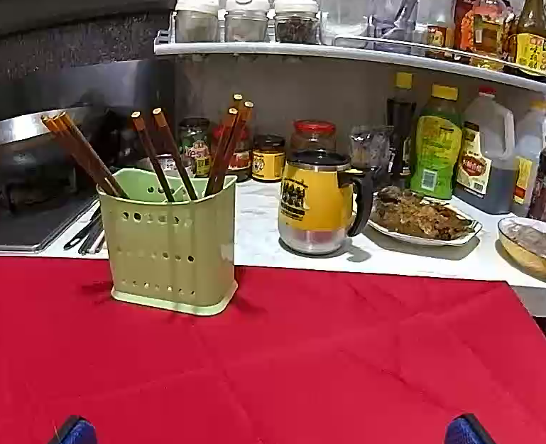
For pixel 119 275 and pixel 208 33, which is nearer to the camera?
pixel 119 275

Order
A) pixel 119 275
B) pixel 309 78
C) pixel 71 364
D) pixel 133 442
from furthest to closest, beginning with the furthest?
pixel 309 78 → pixel 119 275 → pixel 71 364 → pixel 133 442

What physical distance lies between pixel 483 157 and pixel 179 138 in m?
0.621

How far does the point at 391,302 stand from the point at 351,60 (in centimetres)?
56.1

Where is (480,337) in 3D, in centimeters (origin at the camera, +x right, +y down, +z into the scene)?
(23.0, 12.0, 43.3)

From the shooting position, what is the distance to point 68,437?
3.47 inches

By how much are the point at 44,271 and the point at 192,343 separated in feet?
0.864

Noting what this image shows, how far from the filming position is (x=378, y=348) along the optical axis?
1.365 ft

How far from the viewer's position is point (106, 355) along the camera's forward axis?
388 millimetres

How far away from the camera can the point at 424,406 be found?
1.124 ft

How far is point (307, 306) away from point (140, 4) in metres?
0.707

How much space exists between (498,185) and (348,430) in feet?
2.233

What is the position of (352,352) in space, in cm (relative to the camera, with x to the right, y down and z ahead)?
(7.8, 12.5, 41.0)

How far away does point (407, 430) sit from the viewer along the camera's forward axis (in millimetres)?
317

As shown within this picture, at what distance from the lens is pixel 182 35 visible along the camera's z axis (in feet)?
2.519

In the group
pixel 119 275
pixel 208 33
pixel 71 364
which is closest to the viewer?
pixel 71 364

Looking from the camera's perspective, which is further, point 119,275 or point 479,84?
point 479,84

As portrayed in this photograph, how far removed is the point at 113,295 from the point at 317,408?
0.907 feet

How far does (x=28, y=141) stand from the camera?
2.040 ft

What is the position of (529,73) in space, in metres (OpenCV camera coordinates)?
(0.492, -0.311, 0.719)

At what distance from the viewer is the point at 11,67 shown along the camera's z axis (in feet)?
2.865

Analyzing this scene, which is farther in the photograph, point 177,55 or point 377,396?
point 177,55

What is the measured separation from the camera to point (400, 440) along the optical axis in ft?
1.008
